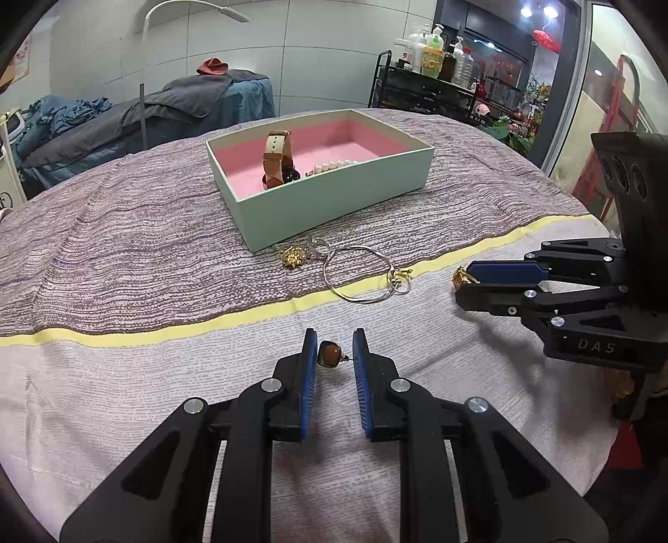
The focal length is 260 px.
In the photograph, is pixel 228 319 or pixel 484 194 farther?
pixel 484 194

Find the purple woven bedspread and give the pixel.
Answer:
(124,251)

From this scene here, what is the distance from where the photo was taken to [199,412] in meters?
0.061

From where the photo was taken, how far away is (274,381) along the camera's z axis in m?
0.081

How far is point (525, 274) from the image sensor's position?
0.134 m

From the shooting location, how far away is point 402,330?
149mm

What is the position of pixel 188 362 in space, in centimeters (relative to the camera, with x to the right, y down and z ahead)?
(-8.5, 5.4, 12.6)

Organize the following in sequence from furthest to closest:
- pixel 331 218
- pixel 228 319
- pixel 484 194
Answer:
pixel 484 194 > pixel 331 218 > pixel 228 319

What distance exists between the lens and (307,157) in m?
0.296

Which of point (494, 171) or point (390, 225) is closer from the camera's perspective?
point (390, 225)

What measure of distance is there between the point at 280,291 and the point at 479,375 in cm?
13.7

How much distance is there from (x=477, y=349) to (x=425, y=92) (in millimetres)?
909

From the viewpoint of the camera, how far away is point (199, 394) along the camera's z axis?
0.114 metres

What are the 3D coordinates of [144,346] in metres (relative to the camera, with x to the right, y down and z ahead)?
(-0.122, 0.050, 0.127)

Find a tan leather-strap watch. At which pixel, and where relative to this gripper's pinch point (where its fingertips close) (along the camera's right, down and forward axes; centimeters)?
[277,160], offset (-4.9, -13.2, 7.9)

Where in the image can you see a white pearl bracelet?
[335,166]

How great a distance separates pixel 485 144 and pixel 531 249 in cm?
36.0

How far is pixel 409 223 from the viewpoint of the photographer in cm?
21.8

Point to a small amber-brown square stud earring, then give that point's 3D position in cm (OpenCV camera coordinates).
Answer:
(328, 354), at (-0.2, 4.1, 12.1)

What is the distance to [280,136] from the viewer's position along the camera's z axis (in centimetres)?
21.2

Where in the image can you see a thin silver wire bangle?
(359,273)

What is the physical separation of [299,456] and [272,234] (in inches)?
5.97
